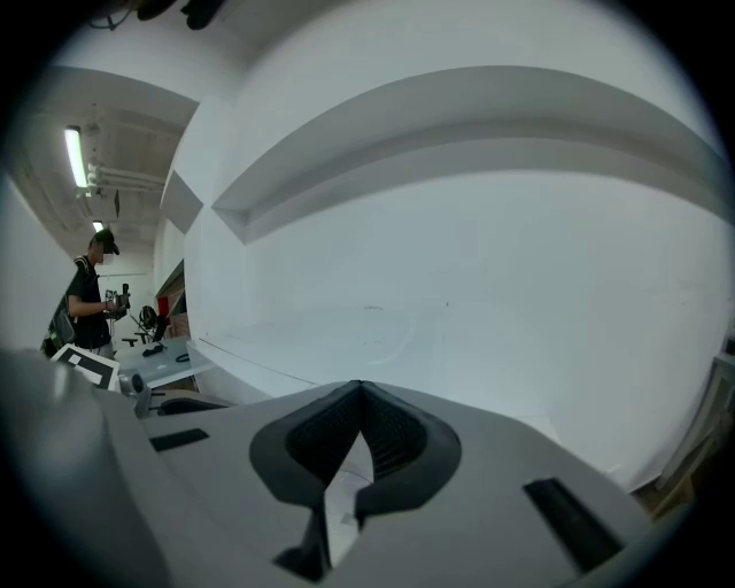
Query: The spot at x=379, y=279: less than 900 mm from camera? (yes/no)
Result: Yes
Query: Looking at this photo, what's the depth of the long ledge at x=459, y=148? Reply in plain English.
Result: From the lens, the long ledge at x=459, y=148 is about 302 mm away.
